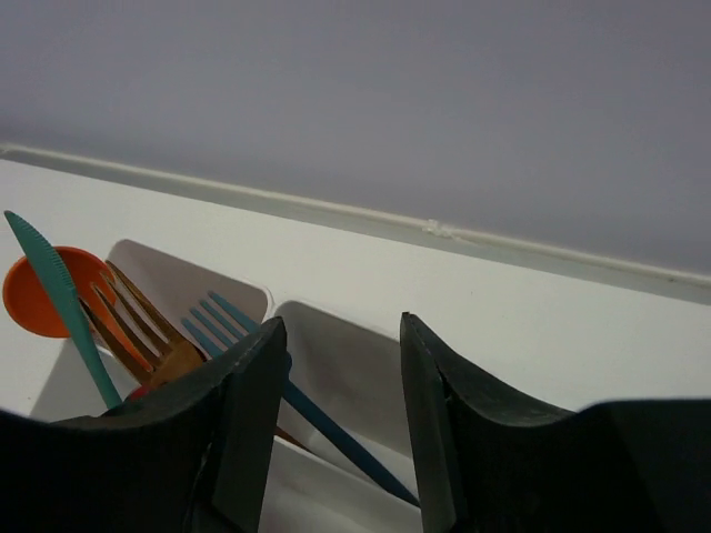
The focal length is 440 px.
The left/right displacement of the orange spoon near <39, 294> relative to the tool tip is 0.133 m to the left.
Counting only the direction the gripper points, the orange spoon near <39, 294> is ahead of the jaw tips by 0.033 m.
